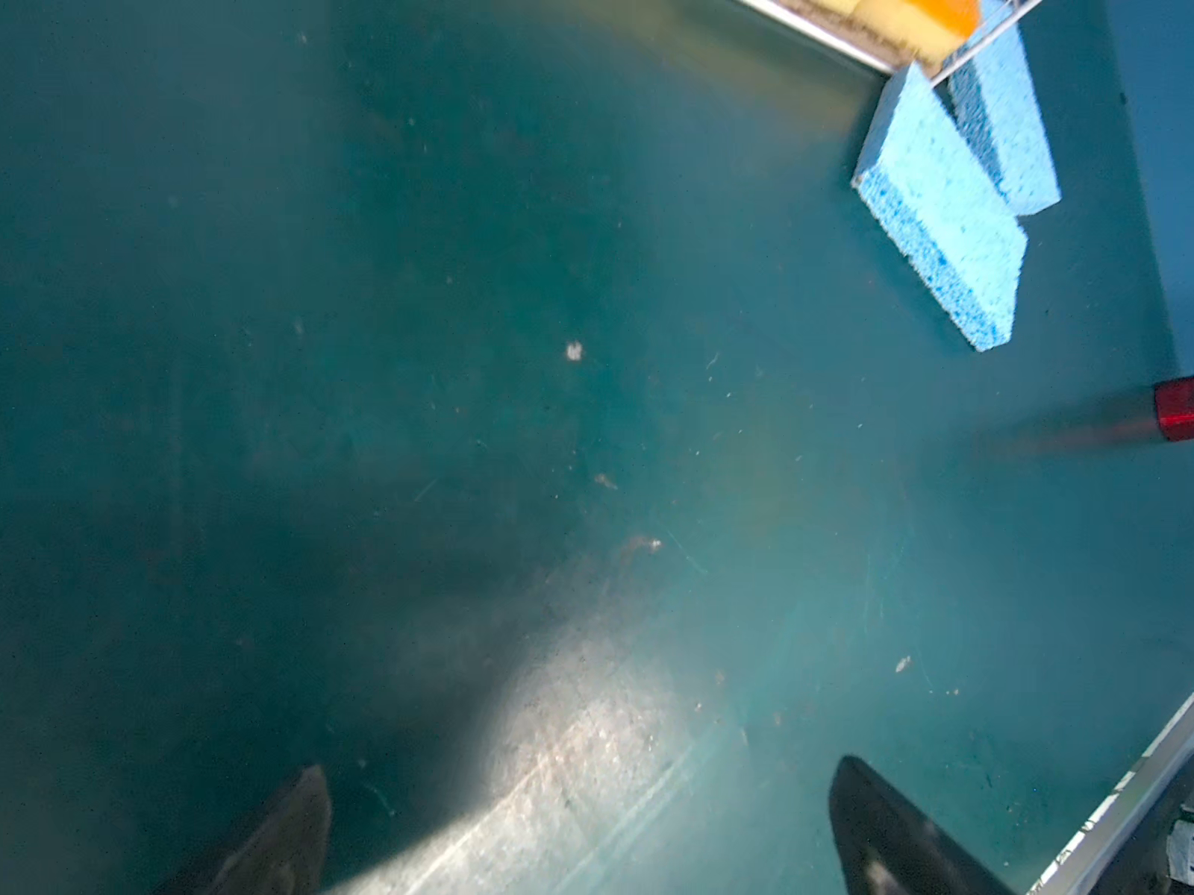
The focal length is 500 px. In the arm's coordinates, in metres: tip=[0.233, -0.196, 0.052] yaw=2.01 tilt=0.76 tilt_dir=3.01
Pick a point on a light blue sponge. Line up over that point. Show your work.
Light blue sponge: at (924, 184)
Where the gripper would land: (499, 724)
Error right in the image ≈ 0.196 m
Error up in the image ≈ 0.203 m
Image right, in the arm's axes = (cos(yaw), sin(yaw)) = (cos(2.01), sin(2.01)) = (-0.425, 0.905)
Image up, in the arm's axes = (-sin(yaw), cos(yaw)) = (-0.905, -0.425)
Move = error right × image right + error up × image up = 0.196 × (-0.425, 0.905) + 0.203 × (-0.905, -0.425) = (-0.267, 0.091) m
Target = tip + move = (0.233, -0.196) + (-0.267, 0.091) = (-0.034, -0.105) m
Length of the move = √((-0.267)² + 0.091²) = 0.282 m
Lined up before the move (within 0.02 m)? 0.282 ≥ 0.02, so no
